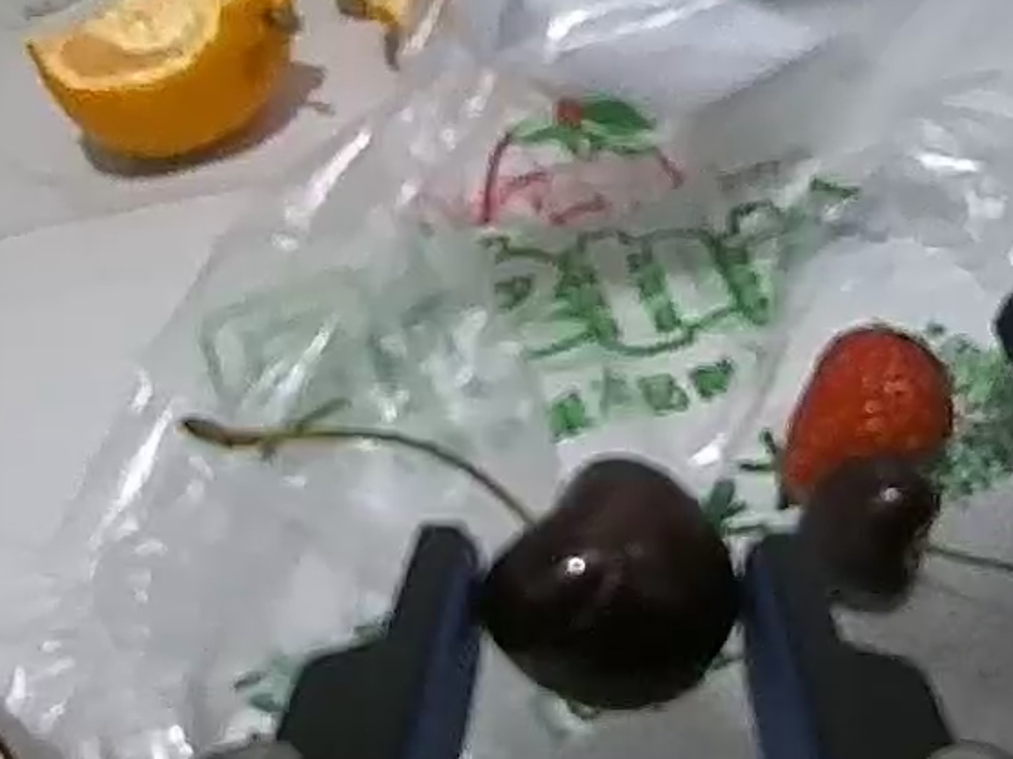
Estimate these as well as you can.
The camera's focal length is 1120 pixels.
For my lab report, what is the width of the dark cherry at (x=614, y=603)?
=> 1.0 inches
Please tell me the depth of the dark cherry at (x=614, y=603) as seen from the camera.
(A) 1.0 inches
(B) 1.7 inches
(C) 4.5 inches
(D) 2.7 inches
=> C
